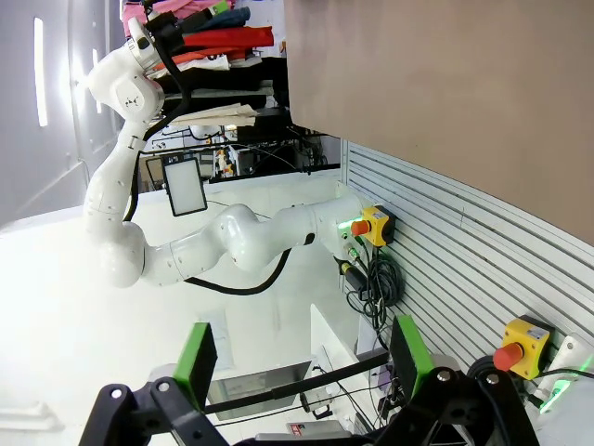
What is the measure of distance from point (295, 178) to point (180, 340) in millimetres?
872

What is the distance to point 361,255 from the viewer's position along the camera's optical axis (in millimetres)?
946

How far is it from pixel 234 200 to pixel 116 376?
1065 millimetres

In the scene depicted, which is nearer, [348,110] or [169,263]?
[348,110]

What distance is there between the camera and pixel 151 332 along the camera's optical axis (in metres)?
1.35

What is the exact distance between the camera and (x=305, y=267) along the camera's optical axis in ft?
4.70

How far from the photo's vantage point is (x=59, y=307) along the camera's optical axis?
1.20m

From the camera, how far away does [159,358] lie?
1392 mm

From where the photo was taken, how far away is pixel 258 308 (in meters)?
1.44

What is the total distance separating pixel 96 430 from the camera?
0.07 meters

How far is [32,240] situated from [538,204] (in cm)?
158.3

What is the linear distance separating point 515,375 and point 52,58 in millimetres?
4575

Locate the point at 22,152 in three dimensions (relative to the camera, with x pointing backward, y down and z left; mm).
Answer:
(-2348, -730, 2596)

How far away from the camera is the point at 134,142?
0.67 m

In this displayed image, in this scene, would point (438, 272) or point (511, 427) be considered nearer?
point (511, 427)

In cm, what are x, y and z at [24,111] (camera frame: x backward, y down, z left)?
(-233.1, -114.7, 265.0)

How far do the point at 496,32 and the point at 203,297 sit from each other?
133.9 cm

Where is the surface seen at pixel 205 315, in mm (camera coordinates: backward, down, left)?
(-1386, 368, 398)

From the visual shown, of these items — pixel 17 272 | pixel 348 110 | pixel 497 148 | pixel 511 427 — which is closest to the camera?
pixel 511 427

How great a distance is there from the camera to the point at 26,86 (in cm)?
231.3

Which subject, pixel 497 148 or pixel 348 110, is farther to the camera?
pixel 348 110

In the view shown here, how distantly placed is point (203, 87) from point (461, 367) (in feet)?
6.28

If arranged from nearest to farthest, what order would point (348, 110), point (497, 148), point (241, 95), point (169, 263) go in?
1. point (497, 148)
2. point (348, 110)
3. point (169, 263)
4. point (241, 95)
